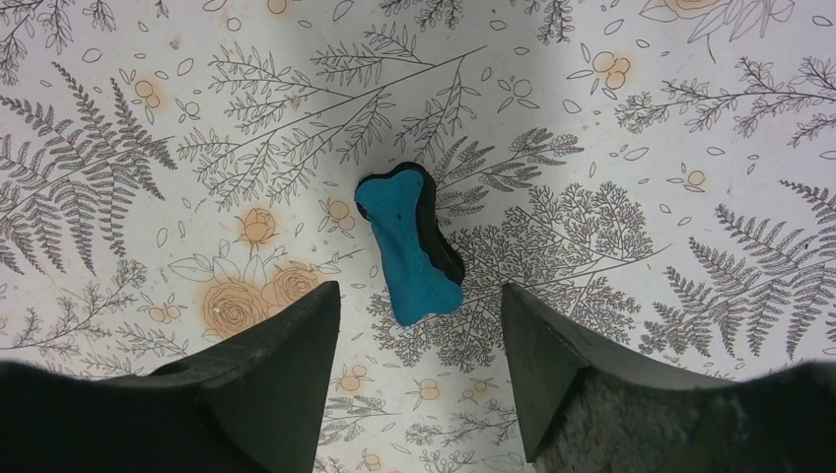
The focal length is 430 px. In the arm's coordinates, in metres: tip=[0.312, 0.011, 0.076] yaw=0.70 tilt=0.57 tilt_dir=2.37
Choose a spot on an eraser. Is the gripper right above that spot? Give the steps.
Eraser: at (409, 246)
Where the gripper would land: (427, 243)
Offset right in the image: about -0.008 m
Offset up in the image: about -0.001 m
Image right, in the arm's axes = (cos(yaw), sin(yaw)) = (cos(0.70), sin(0.70)) = (0.765, 0.644)
Image up, in the arm's axes = (-sin(yaw), cos(yaw)) = (-0.644, 0.765)
Move = offset right * image right + offset up * image up = -0.008 * (0.765, 0.644) + (-0.001) * (-0.644, 0.765) = (-0.005, -0.006) m
New position = tip + move = (0.312, 0.011) + (-0.005, -0.006) = (0.307, 0.005) m
Distance to move = sqrt((-0.005)^2 + (-0.006)^2) = 0.008 m
Lined up (within 0.02 m)? 0.008 < 0.02, so yes
